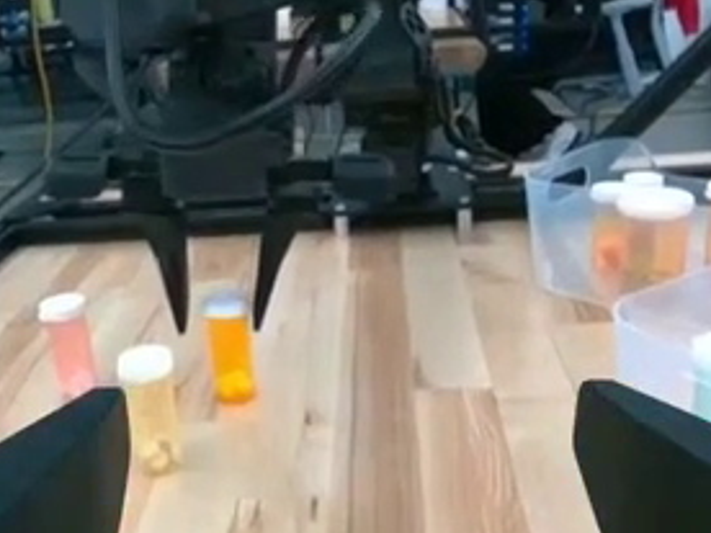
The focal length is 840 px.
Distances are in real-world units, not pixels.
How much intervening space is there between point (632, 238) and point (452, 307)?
0.122 m

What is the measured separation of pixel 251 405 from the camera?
467 millimetres

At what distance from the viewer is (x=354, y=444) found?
16.94 inches

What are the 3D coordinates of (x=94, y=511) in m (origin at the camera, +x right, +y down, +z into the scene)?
(-0.029, 0.027, 0.088)

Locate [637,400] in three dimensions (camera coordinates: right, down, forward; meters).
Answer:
(0.032, 0.015, 0.100)

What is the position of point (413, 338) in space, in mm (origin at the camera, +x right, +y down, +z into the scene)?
(35, 46, 538)

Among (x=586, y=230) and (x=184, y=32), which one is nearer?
(x=184, y=32)

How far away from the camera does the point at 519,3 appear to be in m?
2.562

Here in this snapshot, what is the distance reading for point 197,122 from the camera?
373 millimetres

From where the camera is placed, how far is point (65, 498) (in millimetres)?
81

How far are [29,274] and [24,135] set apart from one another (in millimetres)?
3312

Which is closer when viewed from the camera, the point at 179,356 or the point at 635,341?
the point at 635,341

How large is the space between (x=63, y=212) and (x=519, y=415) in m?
0.518

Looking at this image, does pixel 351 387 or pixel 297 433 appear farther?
pixel 351 387

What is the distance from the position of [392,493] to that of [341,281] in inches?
10.25

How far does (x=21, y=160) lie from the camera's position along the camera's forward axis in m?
3.559

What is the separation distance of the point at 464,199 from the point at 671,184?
0.168 metres

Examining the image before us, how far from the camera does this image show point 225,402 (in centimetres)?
47.1

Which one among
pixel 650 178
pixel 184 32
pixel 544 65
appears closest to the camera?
pixel 184 32

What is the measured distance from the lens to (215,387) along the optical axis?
1.579 ft

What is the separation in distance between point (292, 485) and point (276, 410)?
71 millimetres

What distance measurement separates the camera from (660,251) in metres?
0.541

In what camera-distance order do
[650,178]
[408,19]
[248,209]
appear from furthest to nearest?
[248,209], [408,19], [650,178]
